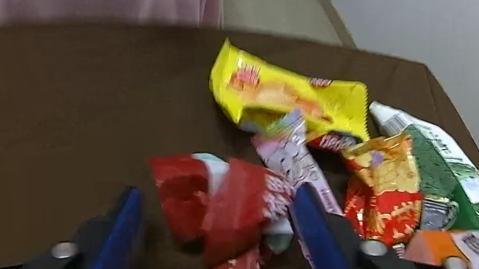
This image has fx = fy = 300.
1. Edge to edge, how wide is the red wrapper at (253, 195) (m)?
0.024 meters.
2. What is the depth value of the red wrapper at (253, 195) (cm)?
12.1 centimeters.
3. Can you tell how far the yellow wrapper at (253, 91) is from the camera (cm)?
17.9 centimeters.
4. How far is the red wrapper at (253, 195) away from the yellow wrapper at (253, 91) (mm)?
76 millimeters.
